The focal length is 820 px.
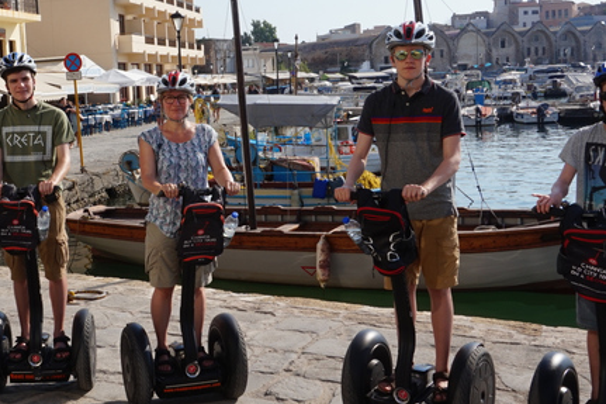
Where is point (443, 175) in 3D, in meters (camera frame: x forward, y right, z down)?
(3.98, 0.67, -0.13)

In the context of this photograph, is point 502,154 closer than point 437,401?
No

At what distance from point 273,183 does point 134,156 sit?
145 inches

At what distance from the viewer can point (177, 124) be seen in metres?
4.58

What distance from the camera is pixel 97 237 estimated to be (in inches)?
559

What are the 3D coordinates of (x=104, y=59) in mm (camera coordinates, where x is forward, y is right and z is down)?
(43713, -10837, -7762)

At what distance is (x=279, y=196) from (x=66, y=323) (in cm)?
1118

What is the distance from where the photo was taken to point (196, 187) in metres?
4.52

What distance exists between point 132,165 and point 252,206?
6433 millimetres

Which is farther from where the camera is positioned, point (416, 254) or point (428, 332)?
point (428, 332)

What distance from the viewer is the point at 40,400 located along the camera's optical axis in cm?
474

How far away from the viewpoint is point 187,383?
14.8ft

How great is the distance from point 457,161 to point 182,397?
200cm

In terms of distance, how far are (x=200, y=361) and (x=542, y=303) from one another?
9298 millimetres

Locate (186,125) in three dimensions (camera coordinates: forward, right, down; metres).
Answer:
(4.61, -0.67, -0.43)

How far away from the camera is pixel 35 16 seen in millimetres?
35054

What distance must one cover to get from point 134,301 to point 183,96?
3272 millimetres

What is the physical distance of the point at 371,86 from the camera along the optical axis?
4429 centimetres

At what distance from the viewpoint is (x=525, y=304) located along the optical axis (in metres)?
12.8

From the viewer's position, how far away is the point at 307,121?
17724mm

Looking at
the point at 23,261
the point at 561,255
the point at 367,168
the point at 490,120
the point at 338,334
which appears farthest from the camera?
the point at 490,120

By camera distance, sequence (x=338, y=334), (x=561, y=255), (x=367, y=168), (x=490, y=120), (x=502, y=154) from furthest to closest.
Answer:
1. (x=490, y=120)
2. (x=502, y=154)
3. (x=367, y=168)
4. (x=338, y=334)
5. (x=561, y=255)

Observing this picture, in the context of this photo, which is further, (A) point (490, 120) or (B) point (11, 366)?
(A) point (490, 120)
